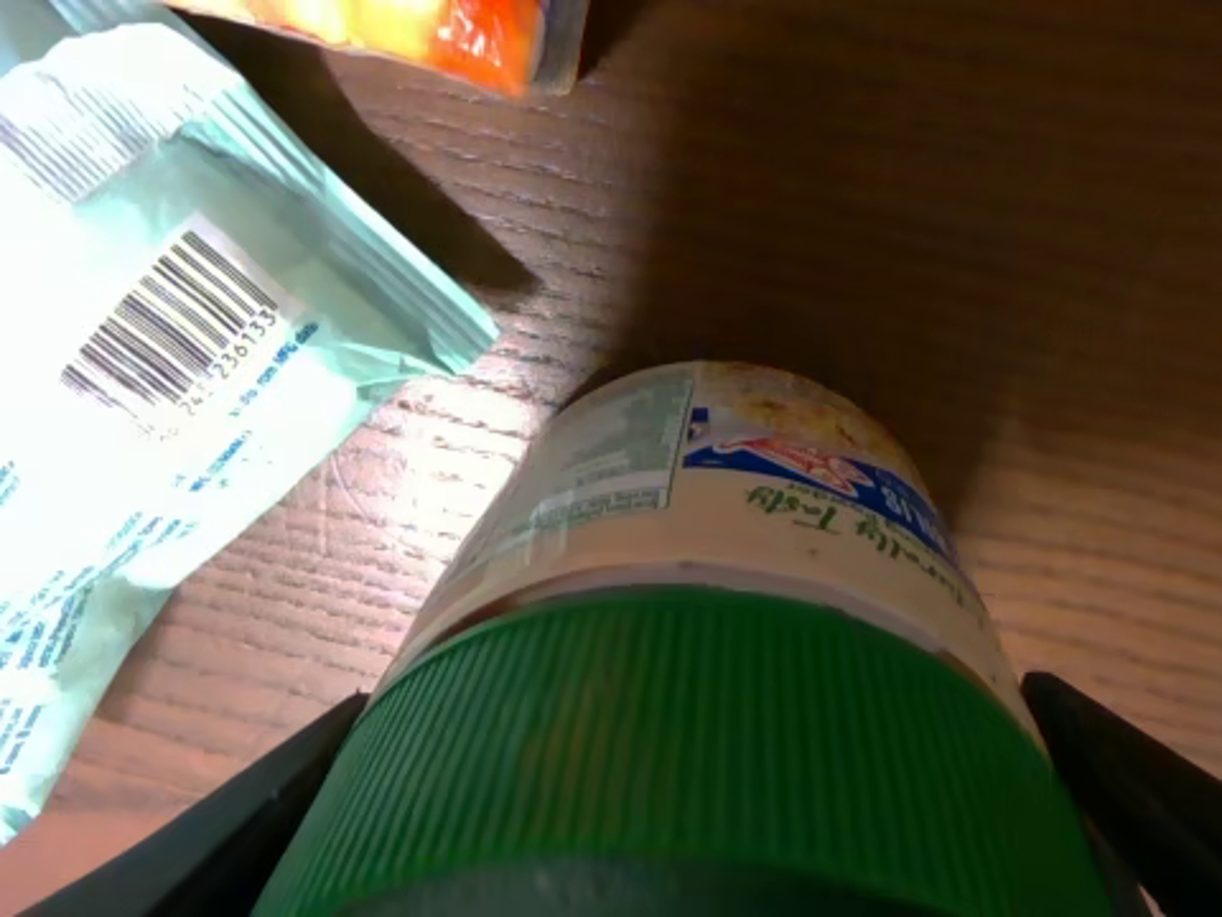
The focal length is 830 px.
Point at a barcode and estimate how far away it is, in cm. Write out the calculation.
Location: (192, 319)
Opposite edges: (115, 408), (235, 266)
Span in the image = sqrt((235 - 115)^2 + (408 - 266)^2) = 186 px
Physical span ≈ 2.2 cm
Distance from the camera = focal length * physical span / span in the image = 830 * 2.2 / 186 = 9.8 cm
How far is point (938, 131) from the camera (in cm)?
10.5
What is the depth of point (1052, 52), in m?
0.100
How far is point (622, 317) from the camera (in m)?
0.117
